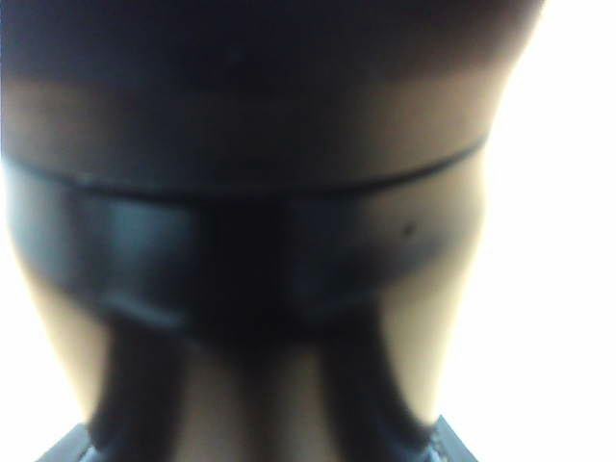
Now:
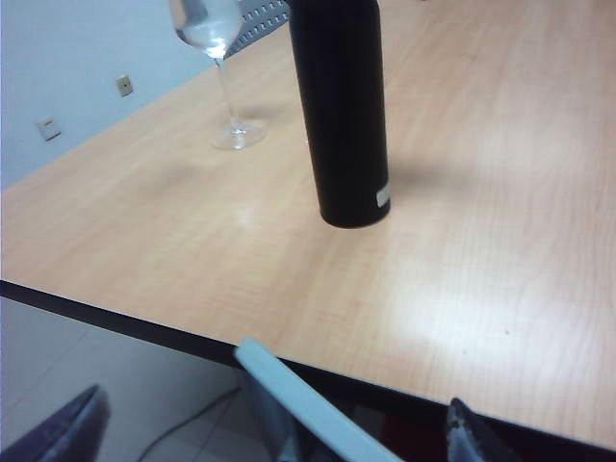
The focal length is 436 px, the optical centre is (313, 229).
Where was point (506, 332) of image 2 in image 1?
out of view
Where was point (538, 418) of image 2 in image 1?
out of view
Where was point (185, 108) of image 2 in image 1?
out of view
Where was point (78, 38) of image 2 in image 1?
out of view
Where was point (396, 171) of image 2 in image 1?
out of view
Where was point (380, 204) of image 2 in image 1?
out of view
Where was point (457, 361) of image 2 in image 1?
out of view
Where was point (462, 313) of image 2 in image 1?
out of view
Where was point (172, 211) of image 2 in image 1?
out of view
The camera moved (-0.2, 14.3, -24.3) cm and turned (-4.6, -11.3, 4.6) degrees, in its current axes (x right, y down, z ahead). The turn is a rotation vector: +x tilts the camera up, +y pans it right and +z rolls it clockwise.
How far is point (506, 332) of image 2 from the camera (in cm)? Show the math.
Same point in image 1: out of view, so can't triangulate
Depth by eye ~ 25.9 cm
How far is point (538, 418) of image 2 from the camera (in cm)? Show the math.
Same point in image 1: out of view, so can't triangulate
Depth by eye ~ 21.7 cm
